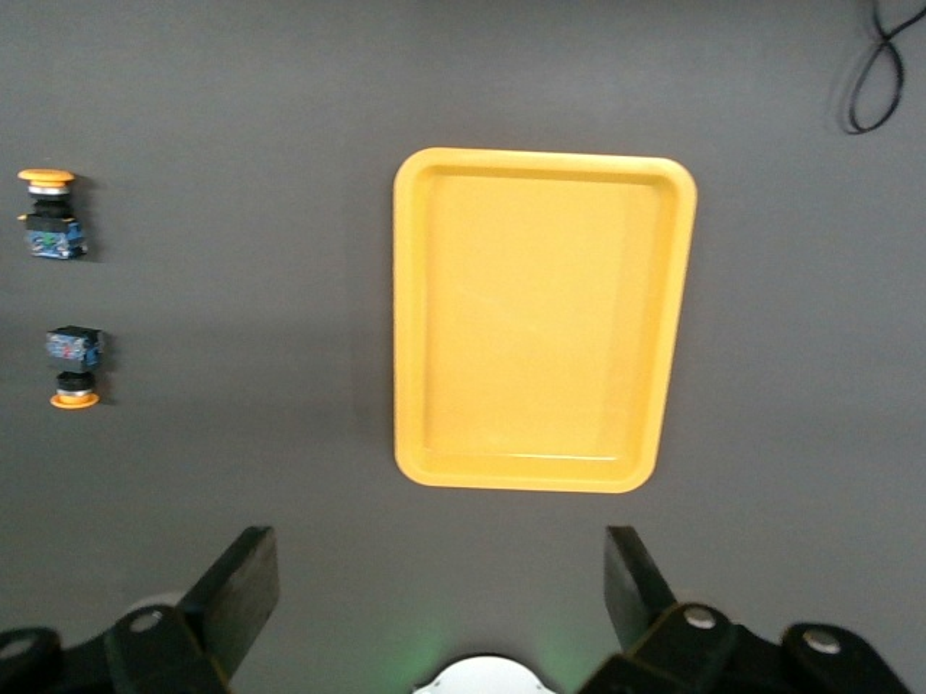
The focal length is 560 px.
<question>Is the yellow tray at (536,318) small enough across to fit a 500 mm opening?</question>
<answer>Yes</answer>
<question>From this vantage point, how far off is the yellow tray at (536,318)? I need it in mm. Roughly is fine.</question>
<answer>552 mm</answer>
